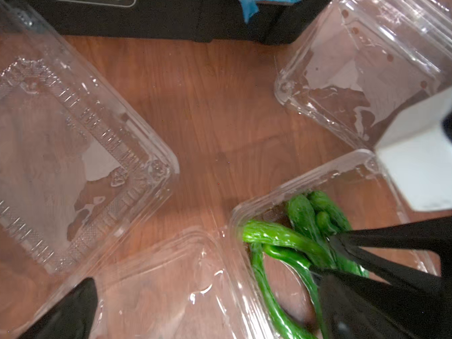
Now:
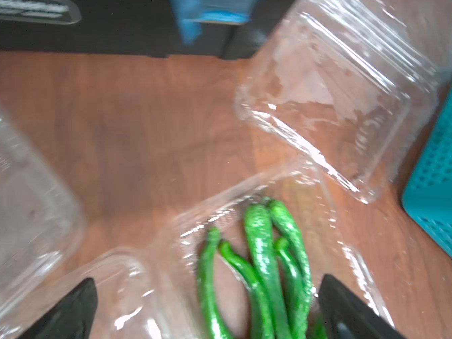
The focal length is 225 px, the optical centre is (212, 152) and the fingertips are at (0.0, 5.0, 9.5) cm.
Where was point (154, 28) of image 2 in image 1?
[207, 11]
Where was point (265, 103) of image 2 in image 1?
[305, 87]
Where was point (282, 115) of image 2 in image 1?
[322, 99]
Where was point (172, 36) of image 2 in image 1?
[223, 18]
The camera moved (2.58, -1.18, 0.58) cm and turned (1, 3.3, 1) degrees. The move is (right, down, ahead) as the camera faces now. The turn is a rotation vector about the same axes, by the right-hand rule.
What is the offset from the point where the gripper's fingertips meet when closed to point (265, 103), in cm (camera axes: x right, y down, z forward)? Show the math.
In image 1: (305, 87)
Lens distortion: small
Corrected for the turn = (305, 87) rotated by (-1, -3.3, -1) degrees = (289, 91)
Disparity in x = 289 - 265 = 24 px
Pixels from centre = 289 - 212 = 77 px
Depth = (focal length * move right - pixels from centre * move ahead) / disparity = (225 * 2.58 - 77 * 0.58) / 24 = (580.5 - 44.66) / 24 = 535.84 / 24 = 22.3 cm
Right of the camera ~ 5.3 cm
Down from the camera ~ -4.5 cm
Offset = (right, down, depth) - fingertips = (5.3, -4.5, 22.3) - (0.0, 5.0, 9.5) = (5.3, -9.5, 12.8) cm
Would closing now pinch that exact spot? no
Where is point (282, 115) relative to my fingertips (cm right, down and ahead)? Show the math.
In image 1: (322, 99)
Lens distortion: small
Corrected for the turn = (322, 99) rotated by (-1, -3.3, -1) degrees = (305, 103)
Disparity in x = 305 - 282 = 23 px
Pixels from centre = 305 - 212 = 93 px
Depth = (focal length * move right - pixels from centre * move ahead) / disparity = (225 * 2.58 - 93 * 0.58) / 23 = (580.5 - 53.94) / 23 = 526.56 / 23 = 22.9 cm
Right of the camera ~ 7.2 cm
Down from the camera ~ -3.5 cm
Offset = (right, down, depth) - fingertips = (7.2, -3.5, 22.9) - (0.0, 5.0, 9.5) = (7.2, -8.5, 13.4) cm
Would closing now pinch that exact spot? no
